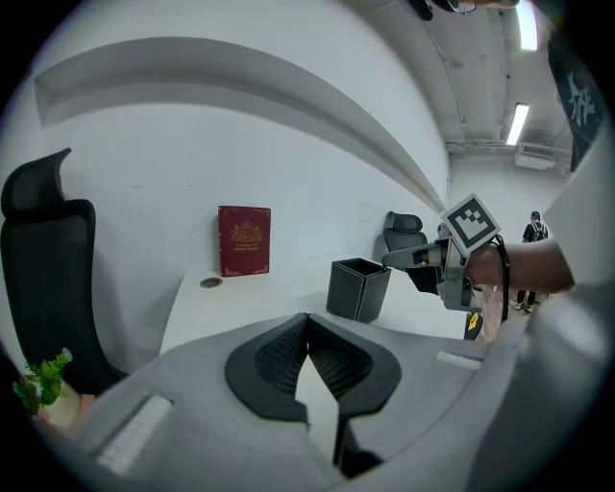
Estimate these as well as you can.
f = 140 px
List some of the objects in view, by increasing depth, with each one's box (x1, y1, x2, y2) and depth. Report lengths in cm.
- dark red book: [218, 206, 271, 277]; 42.5 cm
- black office chair: [383, 211, 428, 252]; 100.8 cm

